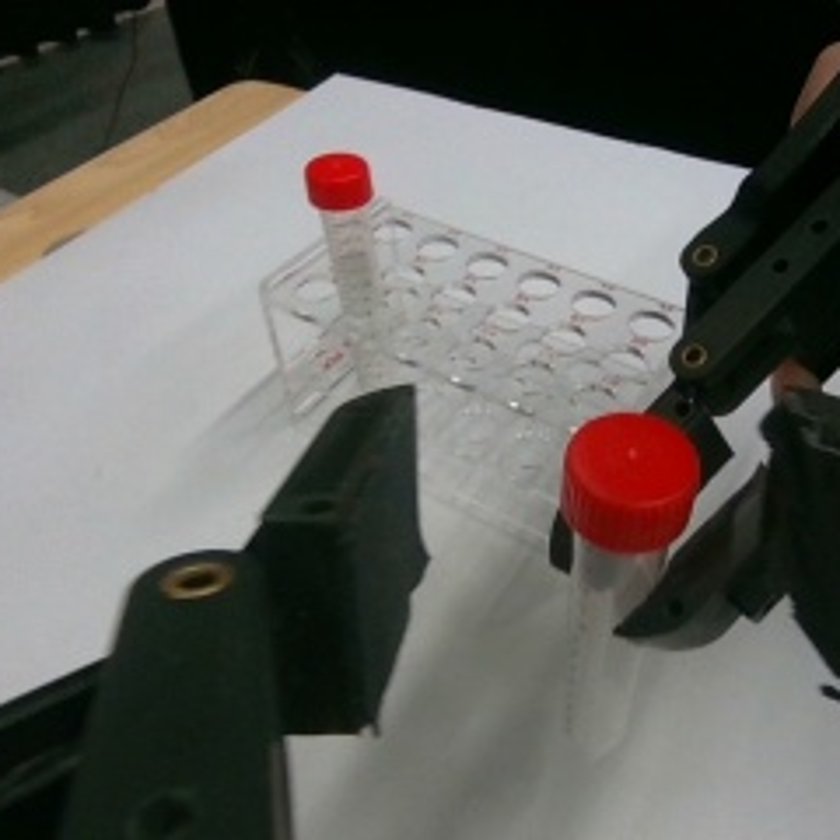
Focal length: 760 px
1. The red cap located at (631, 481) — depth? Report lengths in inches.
4.5 inches
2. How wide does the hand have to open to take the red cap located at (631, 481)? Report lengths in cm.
2.0 centimetres
